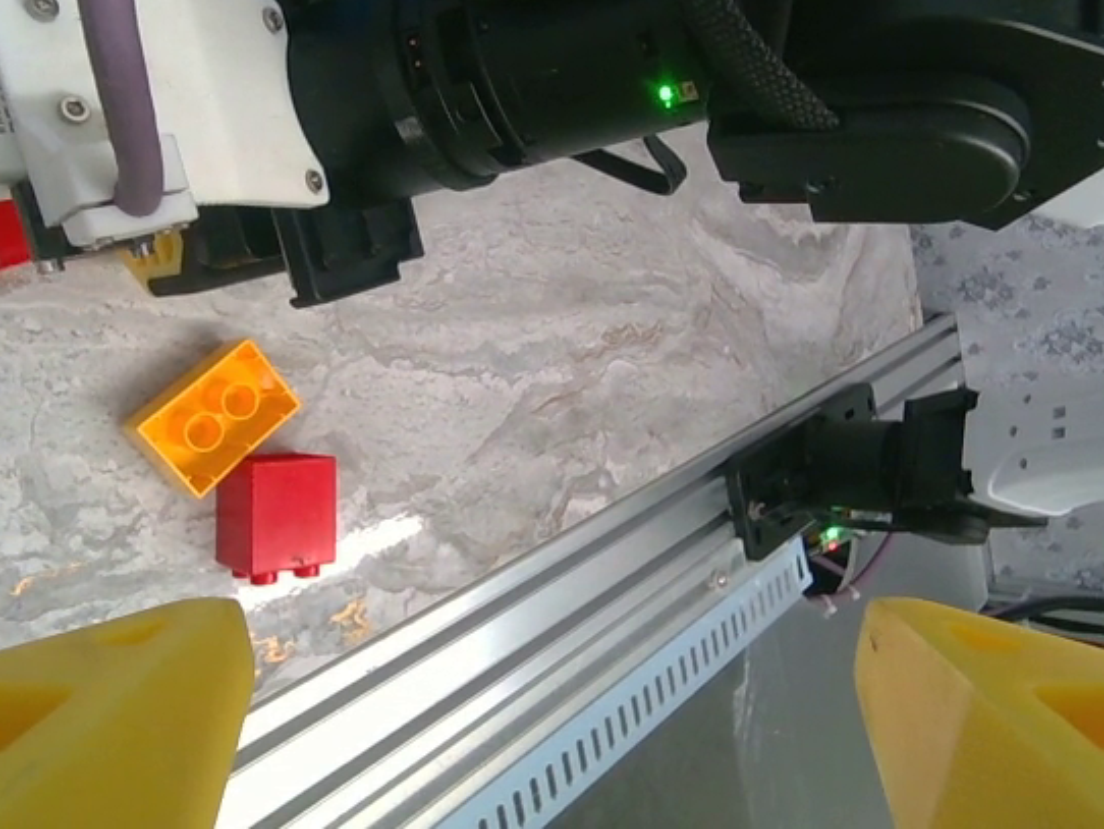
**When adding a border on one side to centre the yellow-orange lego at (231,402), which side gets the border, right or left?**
left

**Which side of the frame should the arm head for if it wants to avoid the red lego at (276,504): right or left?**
right

